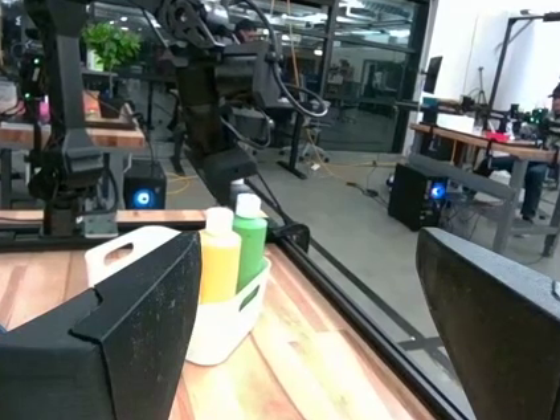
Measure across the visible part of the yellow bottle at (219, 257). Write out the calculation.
Physical span ≈ 9.5 cm
Endpoints: (219, 301), (221, 209)
Apparent span = sqrt((221 - 219)^2 + (301 - 209)^2) = 92 px
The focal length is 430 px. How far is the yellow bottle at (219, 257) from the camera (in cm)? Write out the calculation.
Depth = focal length * physical span / apparent span = 430 * 9.5 / 92 = 44.4 cm
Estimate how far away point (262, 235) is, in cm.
50.8
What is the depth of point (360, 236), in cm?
346.7
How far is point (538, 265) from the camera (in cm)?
320.0
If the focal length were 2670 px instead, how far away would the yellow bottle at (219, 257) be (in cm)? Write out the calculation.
Depth = focal length * physical span / apparent span = 2670 * 9.5 / 92 = 275.7 cm
